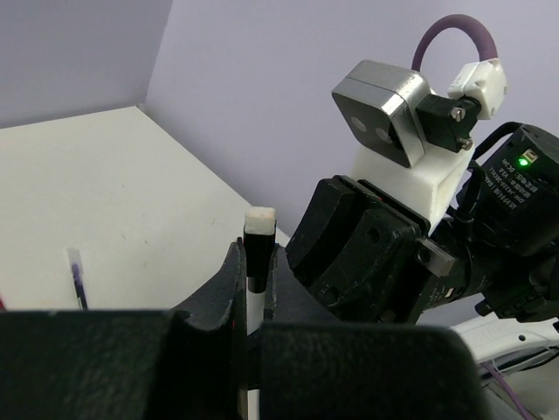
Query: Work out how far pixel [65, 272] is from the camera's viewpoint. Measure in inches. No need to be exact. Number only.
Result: 19
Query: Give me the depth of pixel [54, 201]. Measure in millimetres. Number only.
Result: 545
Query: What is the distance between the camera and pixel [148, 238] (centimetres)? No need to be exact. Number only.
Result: 59
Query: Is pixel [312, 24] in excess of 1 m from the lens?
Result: no
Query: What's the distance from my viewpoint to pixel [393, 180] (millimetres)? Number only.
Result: 171
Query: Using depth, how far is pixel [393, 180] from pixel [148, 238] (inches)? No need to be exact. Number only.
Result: 20
